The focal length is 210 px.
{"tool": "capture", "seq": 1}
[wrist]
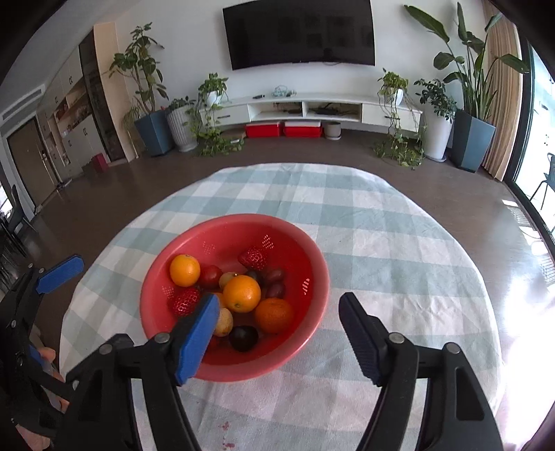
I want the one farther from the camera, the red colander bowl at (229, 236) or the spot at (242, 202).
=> The farther one is the spot at (242, 202).
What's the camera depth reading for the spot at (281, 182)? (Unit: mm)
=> 414 mm, roughly.
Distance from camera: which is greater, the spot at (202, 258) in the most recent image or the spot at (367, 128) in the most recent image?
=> Looks like the spot at (367, 128) in the most recent image.
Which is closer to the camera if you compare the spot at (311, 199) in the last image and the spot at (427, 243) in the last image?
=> The spot at (427, 243) in the last image is closest.
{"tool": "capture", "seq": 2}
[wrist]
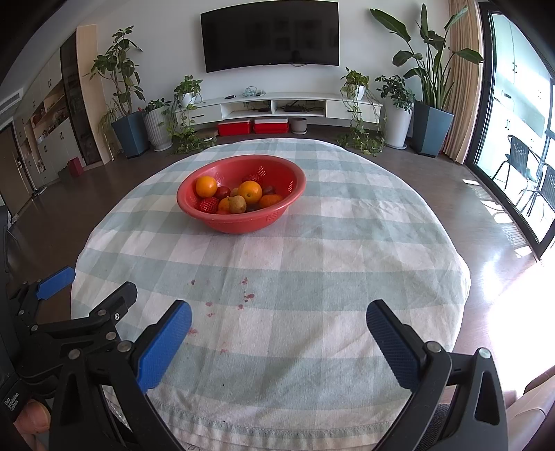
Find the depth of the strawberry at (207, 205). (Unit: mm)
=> Roughly 308 mm.
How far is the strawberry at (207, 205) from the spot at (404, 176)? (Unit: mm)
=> Just about 1583 mm.
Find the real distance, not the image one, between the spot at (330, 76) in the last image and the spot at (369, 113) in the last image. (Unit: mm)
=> About 583 mm.
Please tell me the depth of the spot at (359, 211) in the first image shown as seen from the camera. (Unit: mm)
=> 332 mm from the camera.
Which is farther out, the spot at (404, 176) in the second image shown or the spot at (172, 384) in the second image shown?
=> the spot at (404, 176) in the second image shown
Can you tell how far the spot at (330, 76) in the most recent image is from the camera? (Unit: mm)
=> I'd estimate 1629 mm.
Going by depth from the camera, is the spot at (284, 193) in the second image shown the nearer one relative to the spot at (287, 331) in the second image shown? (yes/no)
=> No.
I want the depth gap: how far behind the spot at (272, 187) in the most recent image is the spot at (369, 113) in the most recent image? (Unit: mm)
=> Estimated 1188 mm.
